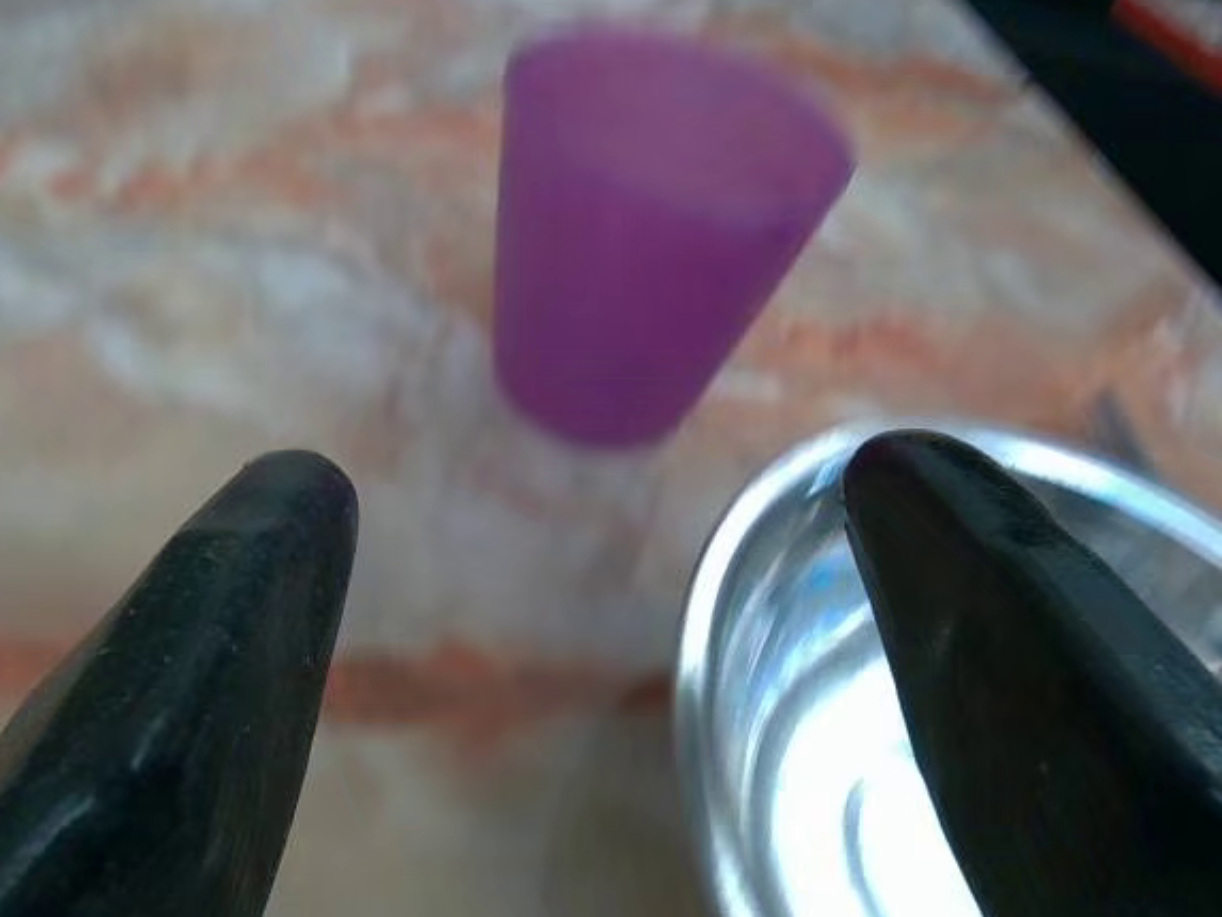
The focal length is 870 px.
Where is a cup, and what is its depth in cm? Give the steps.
Location: (613, 288)
Endpoints: (496, 229), (801, 247)
Apparent size = √((801 − 496)² + (247 − 229)²) = 306 px
True size ≈ 6.2 cm
Distance from the camera = focal length × true size ÷ apparent size = 870 × 6.2 ÷ 306 = 17.6 cm
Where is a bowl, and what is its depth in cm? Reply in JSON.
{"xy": [826, 856], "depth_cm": 15.5}
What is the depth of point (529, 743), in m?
0.163
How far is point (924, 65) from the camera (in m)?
0.459
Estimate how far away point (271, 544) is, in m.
0.076
